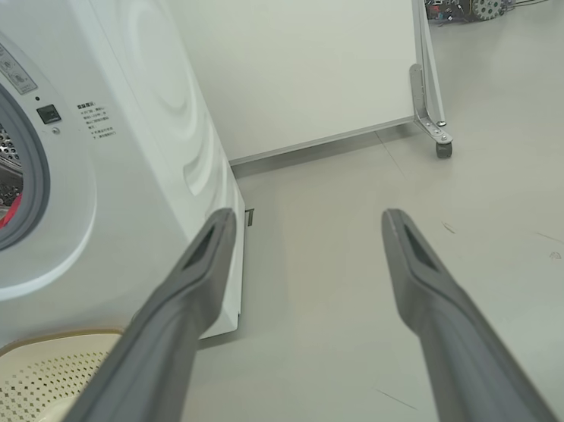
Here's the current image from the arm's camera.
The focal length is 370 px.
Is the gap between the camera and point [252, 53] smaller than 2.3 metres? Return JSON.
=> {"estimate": true}
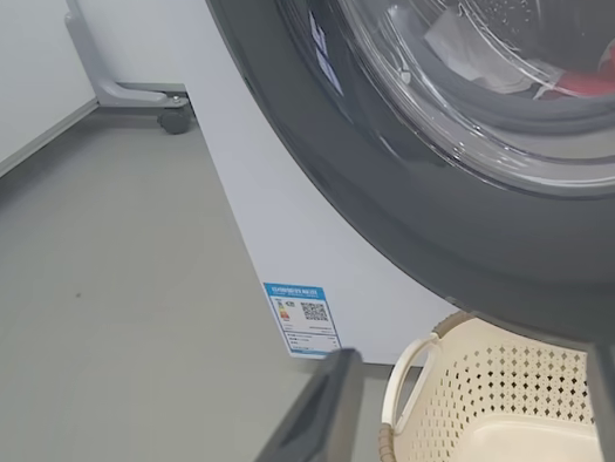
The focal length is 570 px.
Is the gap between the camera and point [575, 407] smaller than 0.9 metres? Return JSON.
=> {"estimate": true}
